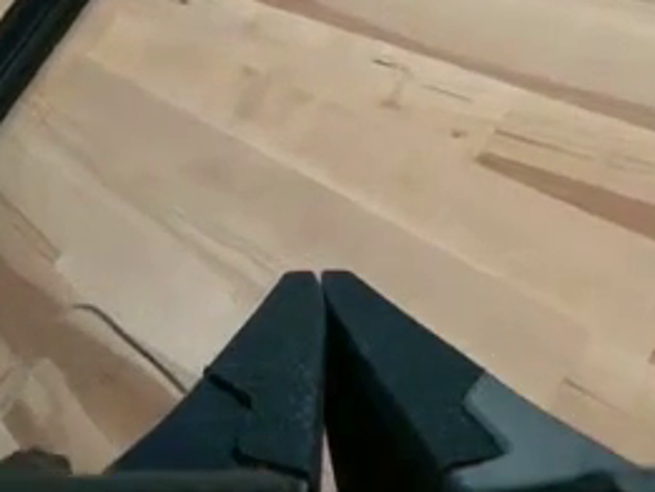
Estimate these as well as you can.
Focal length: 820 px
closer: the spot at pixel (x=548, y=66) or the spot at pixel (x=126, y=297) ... The spot at pixel (x=548, y=66).
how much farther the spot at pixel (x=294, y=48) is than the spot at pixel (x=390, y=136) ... 0.065 m.
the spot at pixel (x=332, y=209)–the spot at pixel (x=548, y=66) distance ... 0.127 m.
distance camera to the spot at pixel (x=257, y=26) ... 0.521 m.
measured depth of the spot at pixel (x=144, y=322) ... 0.464 m.
